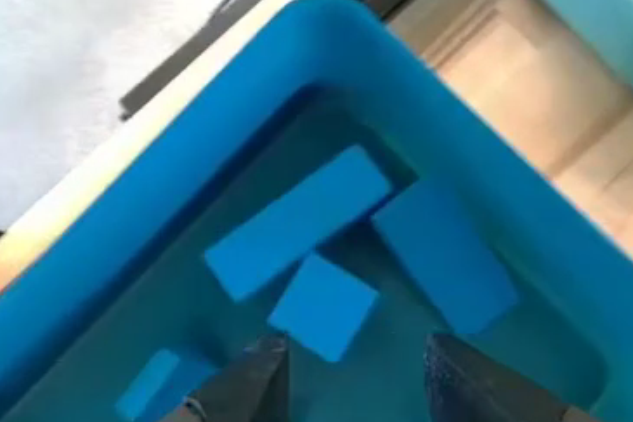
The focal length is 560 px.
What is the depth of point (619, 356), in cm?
21.4
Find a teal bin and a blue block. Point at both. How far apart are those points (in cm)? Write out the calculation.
Teal bin: pixel (325, 89), depth ≈ 22.8 cm
Blue block: pixel (330, 202), depth ≈ 21.6 cm
Difference in the image plane ≈ 4.7 cm
Depth difference = 22.8 - 21.6 = 1.2 cm
Straight-line distance = sqrt(difference in the image plane^2 + depth difference^2) = sqrt(4.7^2 + 1.2^2) = 4.9 cm
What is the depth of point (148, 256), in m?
0.23
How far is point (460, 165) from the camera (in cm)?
20.2
